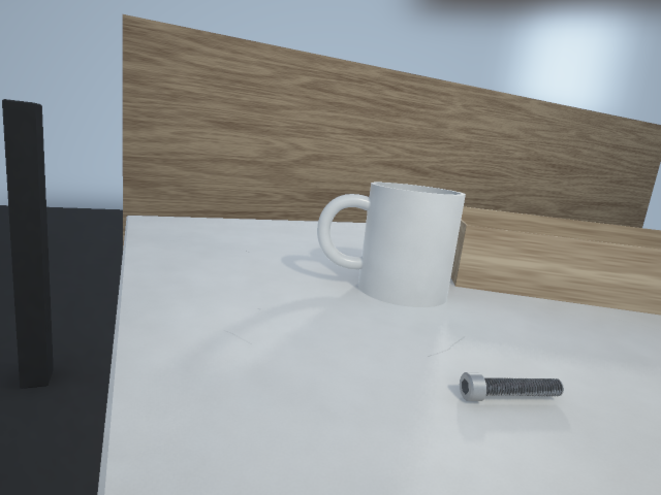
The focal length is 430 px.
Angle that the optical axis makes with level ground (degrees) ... 13
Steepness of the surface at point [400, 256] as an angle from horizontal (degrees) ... 90
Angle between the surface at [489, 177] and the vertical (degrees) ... 0
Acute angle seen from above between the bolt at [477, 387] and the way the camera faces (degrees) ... 79
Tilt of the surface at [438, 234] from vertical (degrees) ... 0
